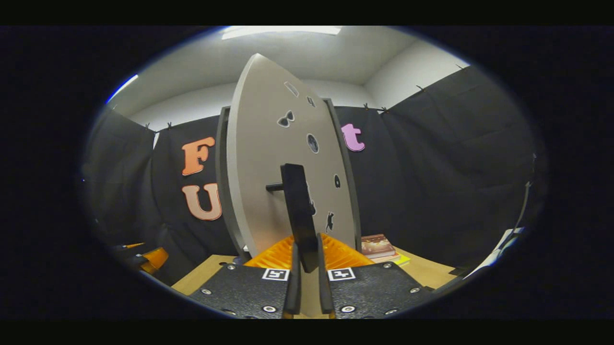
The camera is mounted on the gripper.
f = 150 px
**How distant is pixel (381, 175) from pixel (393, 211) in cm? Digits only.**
30

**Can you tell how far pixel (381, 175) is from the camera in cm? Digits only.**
89

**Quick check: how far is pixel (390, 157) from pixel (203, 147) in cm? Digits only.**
131

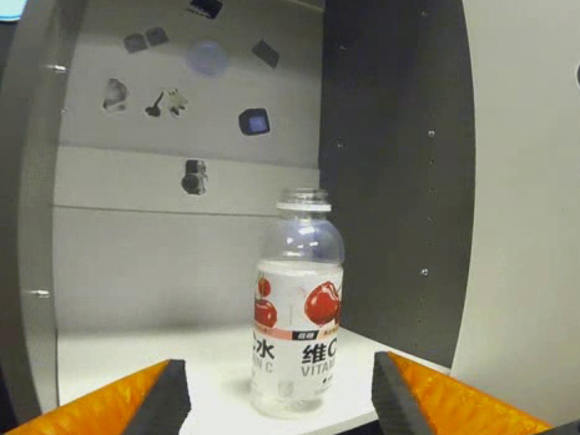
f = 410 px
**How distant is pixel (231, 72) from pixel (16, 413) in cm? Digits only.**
50

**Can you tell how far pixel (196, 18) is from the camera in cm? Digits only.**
47

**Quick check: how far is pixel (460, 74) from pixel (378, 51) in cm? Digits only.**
15

